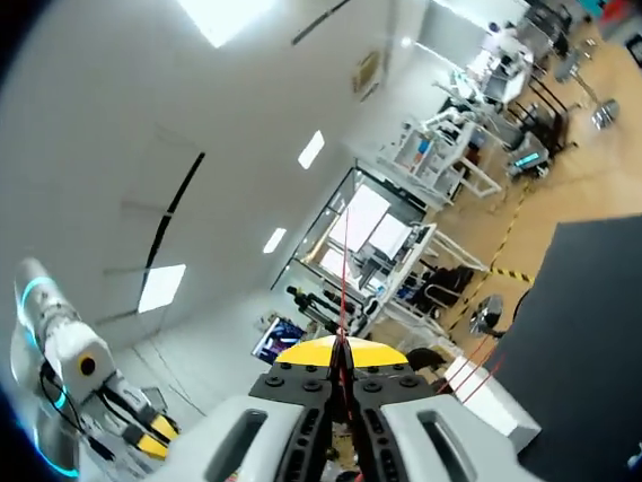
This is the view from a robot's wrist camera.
1. distance camera pixel x=504, y=201
Measure in feet. Tell me briefly.
Pixel x=504, y=201 lies at roughly 6.9 ft from the camera.
2. Estimate the distance from the camera to pixel x=378, y=177. Measure in feet. Tell me briefly.
From the lens, pixel x=378, y=177 is about 19.6 ft away.
3. How far away does pixel x=156, y=186 sit from the point where this was shot? Measure in feet. Tell me briefly.
The z-distance from the camera to pixel x=156, y=186 is 4.8 ft.
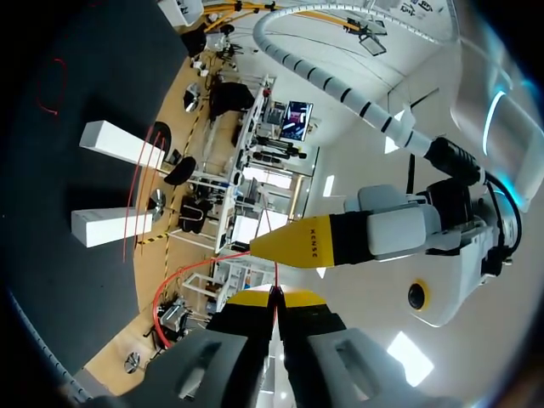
4. distance camera pixel x=155, y=276
Measure in feet. Tell me briefly.
Pixel x=155, y=276 lies at roughly 5.9 ft from the camera.
5. Estimate the distance from the camera to pixel x=218, y=142. Measure in feet. Tell me briefly.
From the lens, pixel x=218, y=142 is about 10.0 ft away.
6. How far away does pixel x=207, y=300 sit from the point where this was shot? Measure in feet. Tell me briefly.
The z-distance from the camera to pixel x=207, y=300 is 14.7 ft.
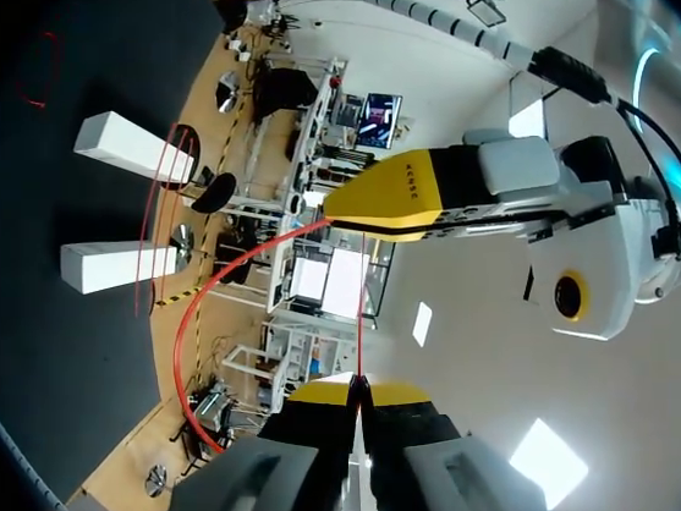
7. distance camera pixel x=361, y=473
Measure in feet. Tell me briefly.
Pixel x=361, y=473 lies at roughly 14.1 ft from the camera.
8. Estimate the distance from the camera to pixel x=344, y=290. Measure in feet. Tell me briefly.
From the lens, pixel x=344, y=290 is about 7.7 ft away.
9. How far away does pixel x=537, y=437 sit from the point where this was shot? Measure in feet. Tell me briefly.
The z-distance from the camera to pixel x=537, y=437 is 3.0 ft.
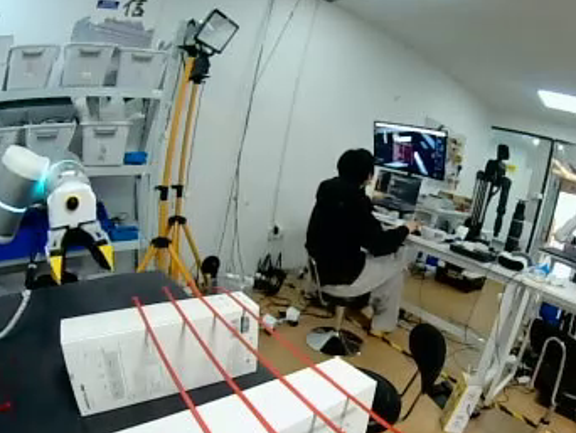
10. distance camera pixel x=551, y=197
Measure in feet. Tell me briefly.
Pixel x=551, y=197 lies at roughly 15.3 ft from the camera.
11. Estimate the distance from the camera to pixel x=558, y=48. Measure in feet. Tell me briefly.
From the lens, pixel x=558, y=48 is about 7.4 ft away.
12. How far away does pixel x=394, y=135 sit from the point where this was shot? Measure in feet. Tell me briefly.
The z-distance from the camera to pixel x=394, y=135 is 8.2 ft.
